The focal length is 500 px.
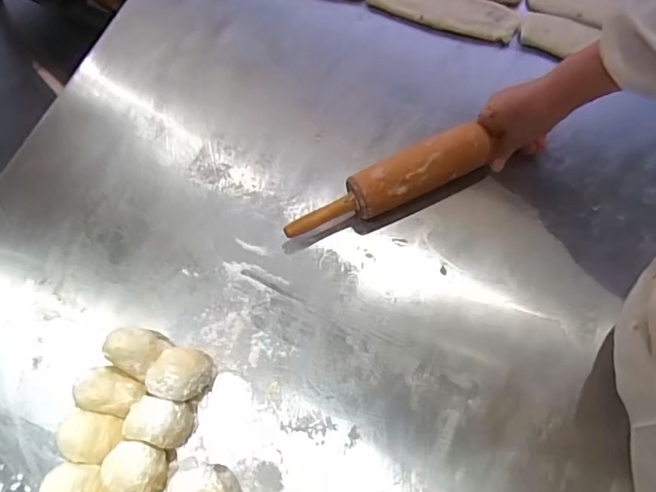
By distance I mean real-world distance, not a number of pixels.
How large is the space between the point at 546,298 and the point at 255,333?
1.049 ft

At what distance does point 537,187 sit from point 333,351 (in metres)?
0.315

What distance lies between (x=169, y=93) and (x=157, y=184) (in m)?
0.144

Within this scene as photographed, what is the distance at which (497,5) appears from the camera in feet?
2.269

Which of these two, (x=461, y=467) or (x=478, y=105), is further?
(x=478, y=105)

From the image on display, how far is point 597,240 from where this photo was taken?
22.54 inches

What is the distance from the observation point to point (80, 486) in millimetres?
461

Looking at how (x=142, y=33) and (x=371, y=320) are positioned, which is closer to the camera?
(x=371, y=320)

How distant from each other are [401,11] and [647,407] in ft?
1.886

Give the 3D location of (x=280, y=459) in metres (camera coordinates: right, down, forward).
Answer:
(-0.048, 0.216, 0.504)

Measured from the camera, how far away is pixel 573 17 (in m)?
0.675

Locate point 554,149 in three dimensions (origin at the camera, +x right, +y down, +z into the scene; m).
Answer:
(0.278, -0.119, 0.614)

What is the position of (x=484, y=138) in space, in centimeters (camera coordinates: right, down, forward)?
(17.9, -12.4, 57.2)

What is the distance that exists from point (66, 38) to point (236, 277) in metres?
1.544

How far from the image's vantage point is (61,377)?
544 mm

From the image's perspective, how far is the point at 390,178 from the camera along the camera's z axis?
55.5cm

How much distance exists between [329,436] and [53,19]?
1802mm

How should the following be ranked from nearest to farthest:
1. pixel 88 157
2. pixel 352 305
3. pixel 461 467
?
pixel 461 467 → pixel 352 305 → pixel 88 157

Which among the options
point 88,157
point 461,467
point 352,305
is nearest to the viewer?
point 461,467

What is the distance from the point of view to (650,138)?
61.6 cm

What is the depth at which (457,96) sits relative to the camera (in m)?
0.669

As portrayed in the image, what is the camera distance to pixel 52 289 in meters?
0.583

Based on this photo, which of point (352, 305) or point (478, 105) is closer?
point (352, 305)
